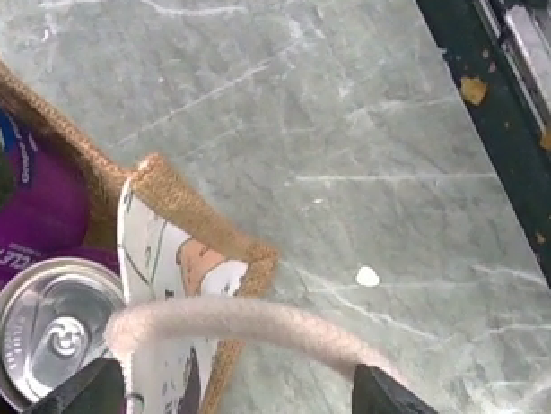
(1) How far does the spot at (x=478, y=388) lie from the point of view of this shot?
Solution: Estimated at 30.8 cm.
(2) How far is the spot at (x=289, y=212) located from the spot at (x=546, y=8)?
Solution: roughly 15.3 cm
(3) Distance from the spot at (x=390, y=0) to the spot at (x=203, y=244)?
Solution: approx 16.8 cm
